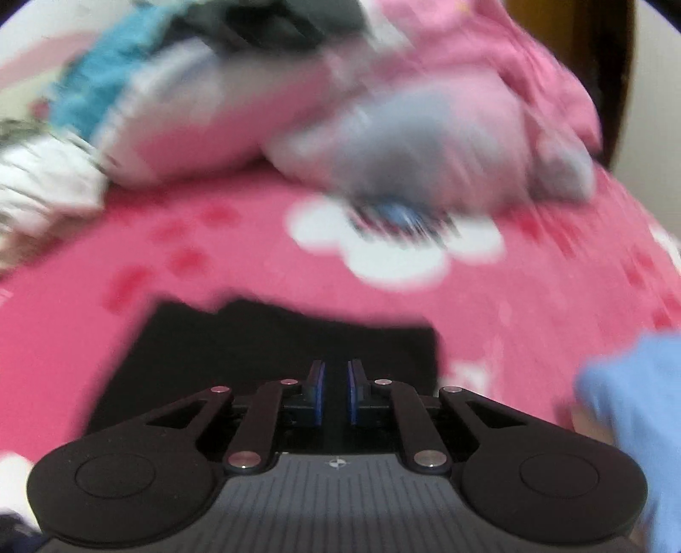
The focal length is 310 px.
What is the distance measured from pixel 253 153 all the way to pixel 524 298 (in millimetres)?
382

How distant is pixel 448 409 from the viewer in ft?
0.265

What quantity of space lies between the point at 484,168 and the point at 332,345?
0.825 feet

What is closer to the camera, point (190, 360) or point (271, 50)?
point (190, 360)

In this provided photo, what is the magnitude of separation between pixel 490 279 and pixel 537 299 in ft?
0.164

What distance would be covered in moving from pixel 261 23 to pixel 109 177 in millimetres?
342

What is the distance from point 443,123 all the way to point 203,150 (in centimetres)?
30.6

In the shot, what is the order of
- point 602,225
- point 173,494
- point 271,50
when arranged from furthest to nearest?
point 602,225
point 271,50
point 173,494

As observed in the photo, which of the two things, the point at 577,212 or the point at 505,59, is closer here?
the point at 577,212

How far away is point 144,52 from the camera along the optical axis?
397 mm

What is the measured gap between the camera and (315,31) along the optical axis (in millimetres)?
271

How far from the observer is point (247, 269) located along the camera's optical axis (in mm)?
295

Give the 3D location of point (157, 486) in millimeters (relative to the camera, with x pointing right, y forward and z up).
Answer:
(-32, 43, -35)

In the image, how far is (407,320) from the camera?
23.7 cm

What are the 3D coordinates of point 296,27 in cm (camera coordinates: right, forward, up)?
(-4.9, 27.1, 30.7)

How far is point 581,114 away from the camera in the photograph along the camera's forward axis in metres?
0.524

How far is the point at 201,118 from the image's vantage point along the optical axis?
32.6cm

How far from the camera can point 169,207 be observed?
0.399 meters

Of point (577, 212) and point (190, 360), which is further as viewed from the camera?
point (577, 212)

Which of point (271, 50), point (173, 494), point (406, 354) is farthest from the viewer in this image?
point (271, 50)

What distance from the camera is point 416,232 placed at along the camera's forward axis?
32.8cm

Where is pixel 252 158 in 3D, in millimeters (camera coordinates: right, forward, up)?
(-125, 424, 195)

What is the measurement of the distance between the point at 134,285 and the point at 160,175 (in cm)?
22.2
